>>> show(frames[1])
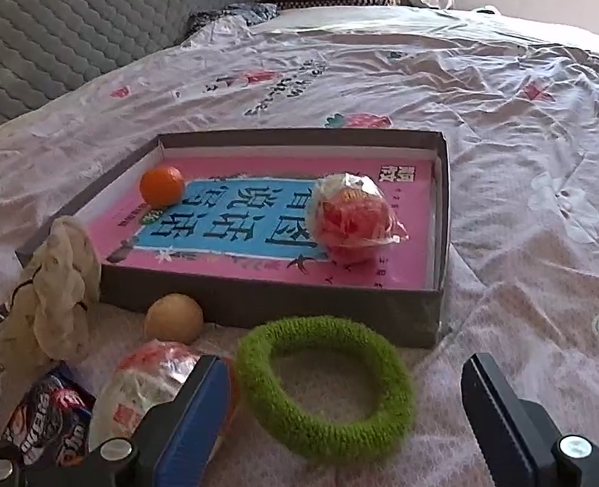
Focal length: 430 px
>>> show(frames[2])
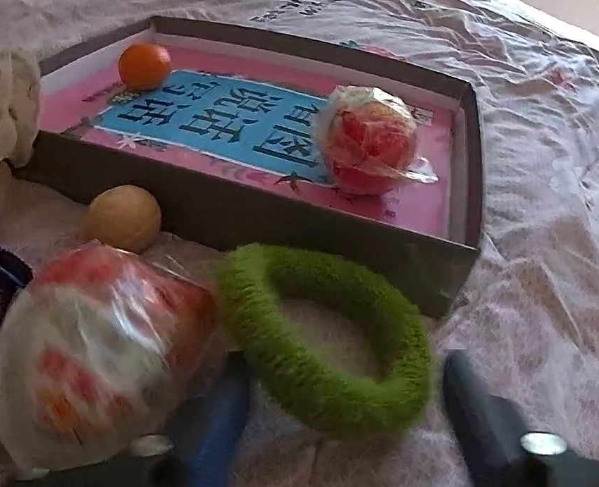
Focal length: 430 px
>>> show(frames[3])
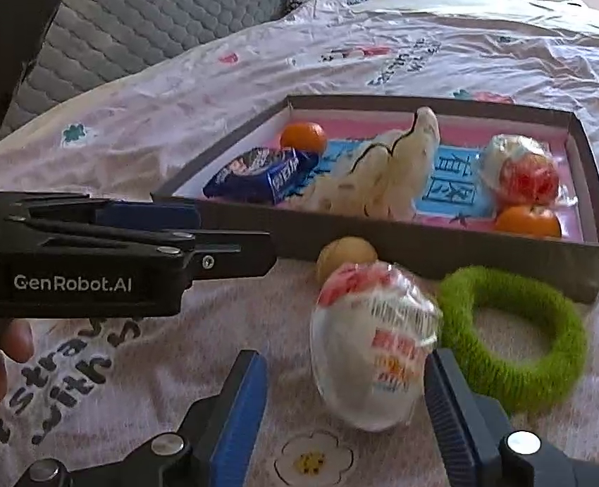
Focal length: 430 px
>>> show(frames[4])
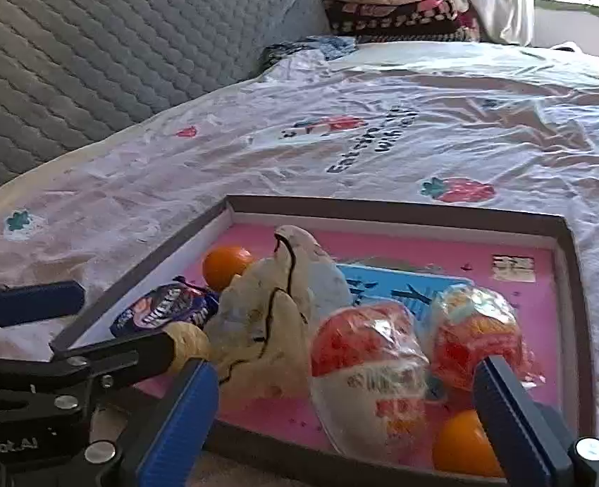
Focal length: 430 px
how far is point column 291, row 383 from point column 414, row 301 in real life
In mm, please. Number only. 118
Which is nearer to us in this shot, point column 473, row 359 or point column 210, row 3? point column 473, row 359
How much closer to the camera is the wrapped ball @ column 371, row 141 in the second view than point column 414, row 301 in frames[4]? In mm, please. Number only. 90
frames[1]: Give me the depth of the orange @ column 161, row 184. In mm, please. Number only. 357
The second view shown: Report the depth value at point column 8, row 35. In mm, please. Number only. 355
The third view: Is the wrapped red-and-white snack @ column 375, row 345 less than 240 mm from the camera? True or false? true
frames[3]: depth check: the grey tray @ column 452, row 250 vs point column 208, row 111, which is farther point column 208, row 111
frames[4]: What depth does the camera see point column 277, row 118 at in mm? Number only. 680
